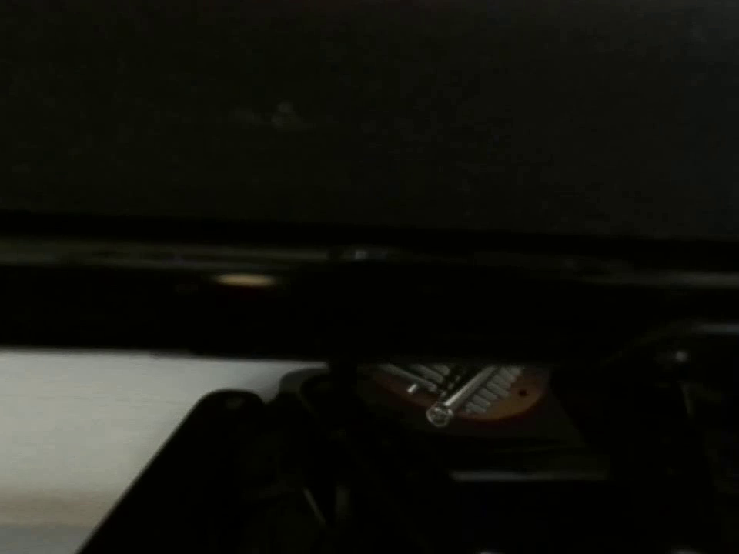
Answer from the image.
So how far away from us is the spot at pixel (259, 438) in this picture? Reply in plain English.
About 0.110 m.

So how far away from us is the spot at pixel (563, 436) in this picture? Reply in plain English.
About 0.204 m.

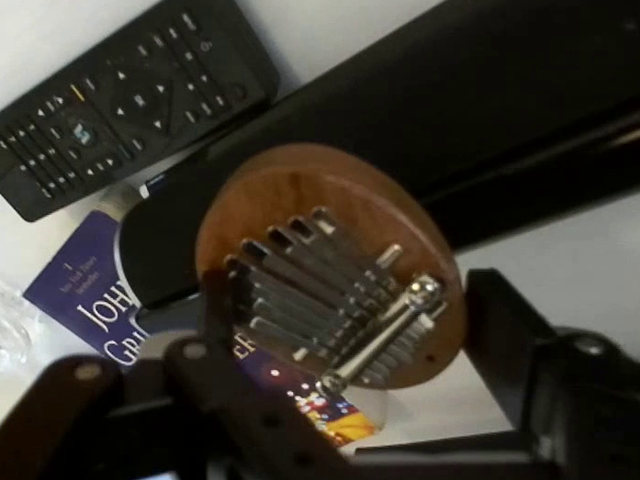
So how far away from us is the spot at pixel (286, 268) in this picture? Reply in plain English.
About 0.157 m.

So how far away from us is the spot at pixel (359, 150) in this picture? Reply in plain English.
About 0.219 m.

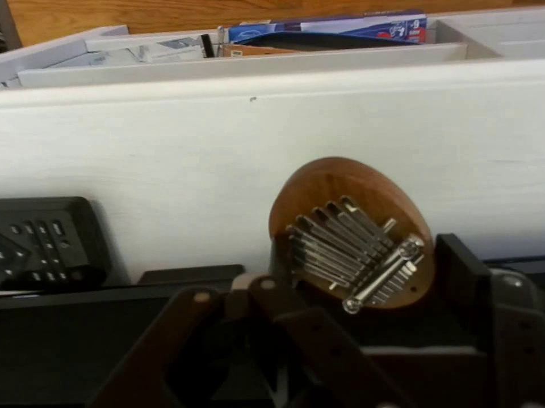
So how far away from us is the spot at pixel (204, 309) in this picture? Reply in plain English.
About 0.110 m.

So how far away from us is the spot at pixel (544, 325) in this picture? Reply in plain English.
About 0.092 m.

